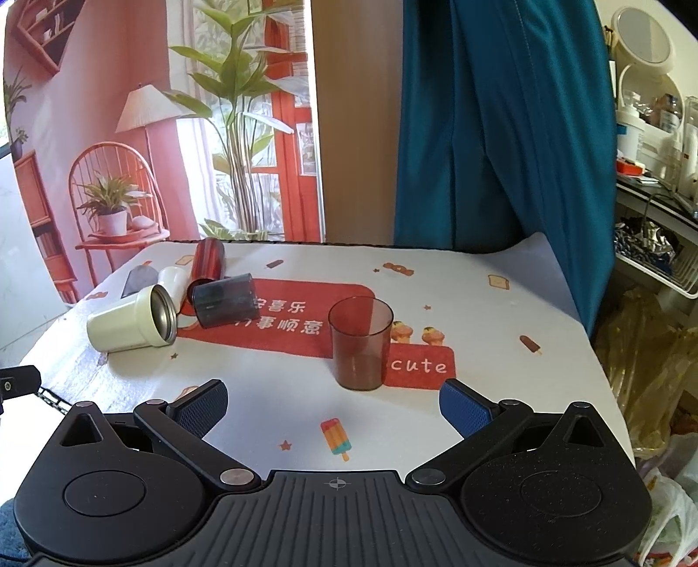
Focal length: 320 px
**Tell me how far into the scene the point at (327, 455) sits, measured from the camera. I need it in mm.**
304 millimetres.

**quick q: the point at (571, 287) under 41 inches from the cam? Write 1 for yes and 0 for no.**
1

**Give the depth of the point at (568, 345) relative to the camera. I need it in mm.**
396 millimetres.

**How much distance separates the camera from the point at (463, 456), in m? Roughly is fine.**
0.06 metres.

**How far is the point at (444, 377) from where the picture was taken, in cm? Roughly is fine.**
38 centimetres.

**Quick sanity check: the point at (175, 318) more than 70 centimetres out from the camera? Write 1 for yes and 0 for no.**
0

